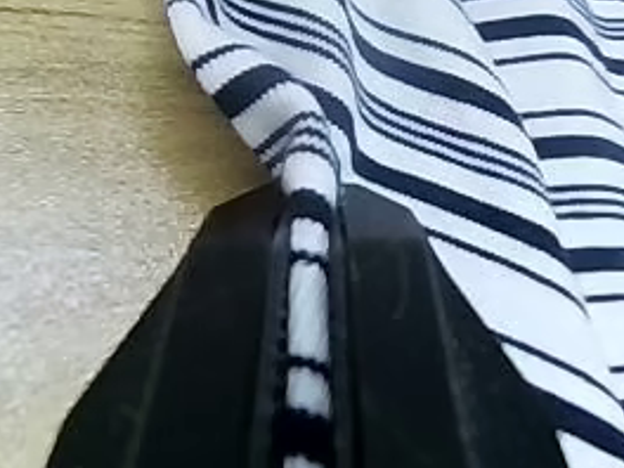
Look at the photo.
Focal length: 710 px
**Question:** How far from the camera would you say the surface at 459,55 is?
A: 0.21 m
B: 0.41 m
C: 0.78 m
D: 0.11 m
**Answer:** D

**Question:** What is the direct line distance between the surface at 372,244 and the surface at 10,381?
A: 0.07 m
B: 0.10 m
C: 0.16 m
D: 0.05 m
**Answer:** D

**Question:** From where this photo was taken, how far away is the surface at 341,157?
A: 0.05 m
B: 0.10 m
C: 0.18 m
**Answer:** B

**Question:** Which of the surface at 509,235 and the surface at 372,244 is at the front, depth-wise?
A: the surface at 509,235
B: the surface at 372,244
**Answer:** B

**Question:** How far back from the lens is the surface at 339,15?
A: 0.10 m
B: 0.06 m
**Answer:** A

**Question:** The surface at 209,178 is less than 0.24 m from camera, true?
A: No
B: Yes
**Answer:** B

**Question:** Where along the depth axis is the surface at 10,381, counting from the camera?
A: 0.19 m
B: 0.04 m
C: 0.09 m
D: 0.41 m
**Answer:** C

